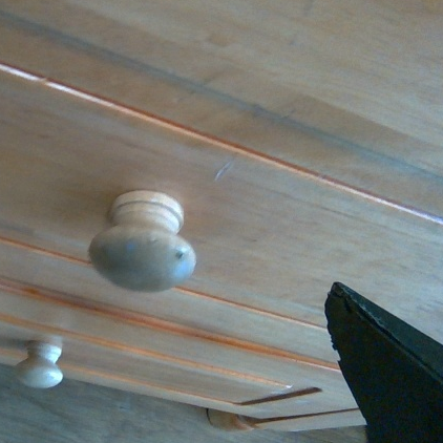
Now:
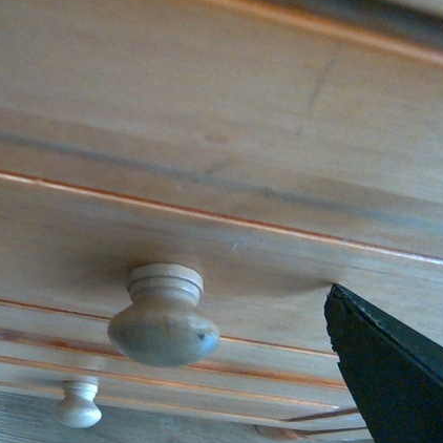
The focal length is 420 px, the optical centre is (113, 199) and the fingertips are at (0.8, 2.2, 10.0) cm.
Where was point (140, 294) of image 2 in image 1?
[123, 217]
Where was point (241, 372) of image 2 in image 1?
[205, 336]
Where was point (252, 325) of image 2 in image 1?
[222, 277]
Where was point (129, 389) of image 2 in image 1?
[92, 355]
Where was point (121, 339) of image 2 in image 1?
[100, 257]
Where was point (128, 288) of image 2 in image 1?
[111, 215]
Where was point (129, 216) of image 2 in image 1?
[124, 130]
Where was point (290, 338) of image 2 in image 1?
[256, 295]
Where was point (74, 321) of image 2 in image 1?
[49, 263]
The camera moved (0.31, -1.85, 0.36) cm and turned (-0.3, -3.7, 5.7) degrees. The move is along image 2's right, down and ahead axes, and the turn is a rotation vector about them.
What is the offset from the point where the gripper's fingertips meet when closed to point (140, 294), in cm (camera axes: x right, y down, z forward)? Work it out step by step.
In image 1: (123, 217)
Lens distortion: small
Corrected for the turn = (123, 217) rotated by (0.3, 3.7, -5.7) degrees = (152, 212)
Parallax in y = 212 − 294 = -82 px
Pixels from centre = 212 − 199 = 13 px
Depth = (focal length × move down − pixels from centre × move ahead) ÷ parallax = (420 × (-1.85) − 13 × 0.36) ÷ (-82) = (-777 − 4.68) ÷ (-82) = -781.68 ÷ (-82) = 9.5 cm
Right of the camera = (x − centre x) × depth ÷ focal length = (140 − 113) × 9.5 ÷ 420 = 0.6 cm
Down from the camera = (y − centre y) × depth ÷ focal length = (294 − 199) × 9.5 ÷ 420 = 2.1 cm
Offset = (right, down, depth) − fingertips = (0.6, 2.1, 9.5) − (0.8, 2.2, 10.0) = (-0.2, -0.1, -0.5) cm
Between the fingers? yes
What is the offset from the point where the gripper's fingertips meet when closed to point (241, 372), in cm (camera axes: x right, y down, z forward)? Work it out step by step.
In image 1: (205, 336)
Lens distortion: small
Corrected for the turn = (205, 336) rotated by (0.3, 3.7, -5.7) degrees = (247, 325)
Parallax in y = 325 − 372 = -47 px
Pixels from centre = 325 − 199 = 126 px
Depth = (focal length × move down − pixels from centre × move ahead) ÷ parallax = (420 × (-1.85) − 126 × 0.36) ÷ (-47) = (-777 − 45.36) ÷ (-47) = -822.36 ÷ (-47) = 17.5 cm
Right of the camera = (x − centre x) × depth ÷ focal length = (241 − 113) × 17.5 ÷ 420 = 5.3 cm
Down from the camera = (y − centre y) × depth ÷ focal length = (372 − 199) × 17.5 ÷ 420 = 7.2 cm
Offset = (right, down, depth) − fingertips = (5.3, 7.2, 17.5) − (0.8, 2.2, 10.0) = (4.5, 5.0, 7.5) cm
Between the fingers? no
